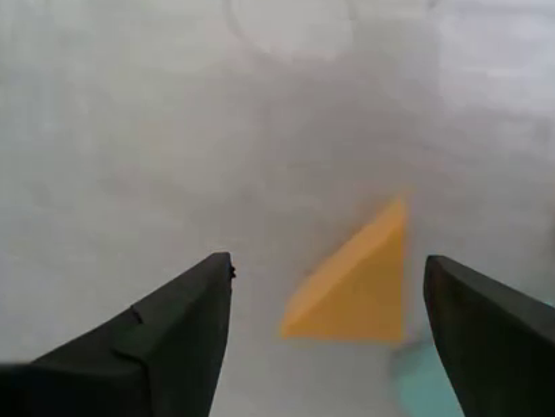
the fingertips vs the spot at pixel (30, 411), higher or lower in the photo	higher
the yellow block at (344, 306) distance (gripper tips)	0.037 m
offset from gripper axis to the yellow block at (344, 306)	right 0.007 m and down 0.027 m
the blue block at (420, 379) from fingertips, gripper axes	right 0.038 m, down 0.066 m and forward 0.034 m
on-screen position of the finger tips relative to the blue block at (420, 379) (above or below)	above
